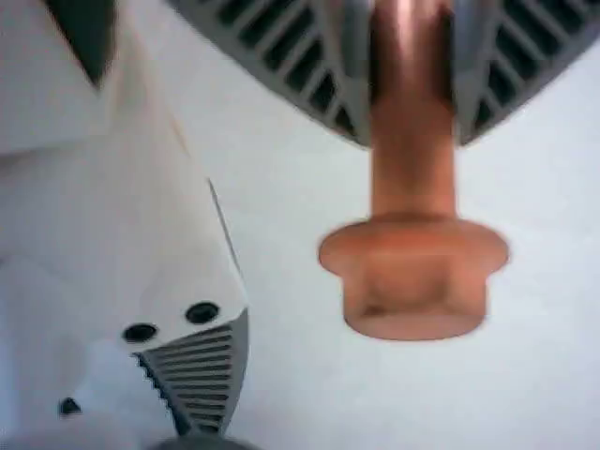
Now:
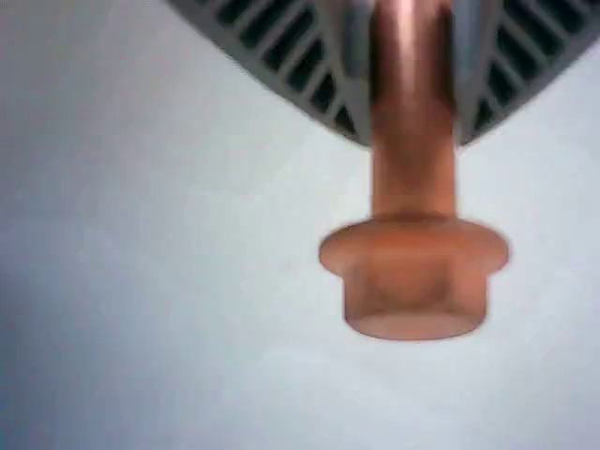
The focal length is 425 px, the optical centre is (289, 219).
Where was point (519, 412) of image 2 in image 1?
[487, 419]
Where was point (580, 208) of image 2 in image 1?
[524, 223]
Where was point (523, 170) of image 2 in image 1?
[471, 190]
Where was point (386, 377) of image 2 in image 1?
[361, 388]
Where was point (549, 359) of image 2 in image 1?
[509, 365]
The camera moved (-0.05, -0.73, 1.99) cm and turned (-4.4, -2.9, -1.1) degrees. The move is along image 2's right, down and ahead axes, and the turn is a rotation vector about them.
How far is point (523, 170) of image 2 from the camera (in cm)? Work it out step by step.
Same point in image 1: (471, 190)
Lens distortion: small
With the camera's turn undone = (471, 190) rotated by (4.4, 2.9, 1.1) degrees = (500, 160)
Disparity in x = 500 - 523 = -23 px
Pixels from centre = 500 - 289 = 211 px
Depth = (focal length * move right - pixels from centre * move ahead) / disparity = (425 * (-0.05) - 211 * 1.99) / (-23) = (-21.25 - 419.89) / (-23) = -441.14 / (-23) = 19.2 cm
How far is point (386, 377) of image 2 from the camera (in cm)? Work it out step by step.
Same point in image 1: (361, 388)
Lens distortion: small
With the camera's turn undone = (361, 388) rotated by (4.4, 2.9, 1.1) degrees = (378, 354)
Disparity in y = 354 - 377 = -23 px
Pixels from centre = 354 - 219 = 135 px
Depth = (focal length * move down - pixels from centre * move ahead) / disparity = (425 * (-0.73) - 135 * 1.99) / (-23) = (-310.25 - 268.65) / (-23) = -578.9 / (-23) = 25.2 cm
